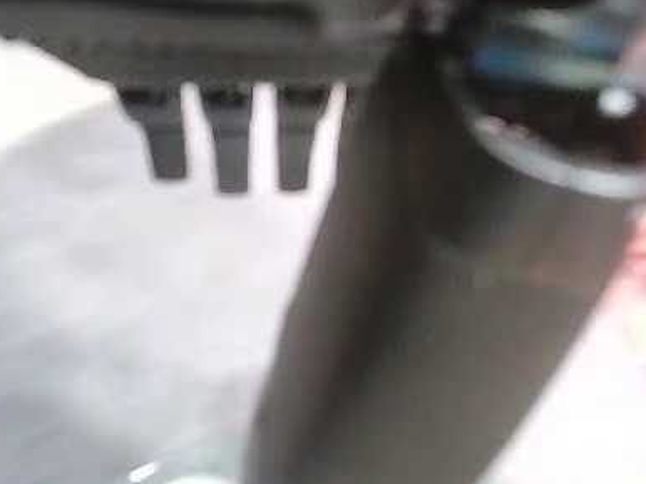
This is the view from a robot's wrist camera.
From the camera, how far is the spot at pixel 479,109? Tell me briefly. From the viewpoint of this photo, the spot at pixel 479,109 is 51 mm away.
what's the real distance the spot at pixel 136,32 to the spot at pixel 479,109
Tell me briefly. The spot at pixel 136,32 and the spot at pixel 479,109 are 40 mm apart.
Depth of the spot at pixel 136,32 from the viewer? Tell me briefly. The spot at pixel 136,32 sits 58 mm from the camera.
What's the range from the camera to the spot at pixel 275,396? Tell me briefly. Seen from the camera, the spot at pixel 275,396 lies at a depth of 84 mm.
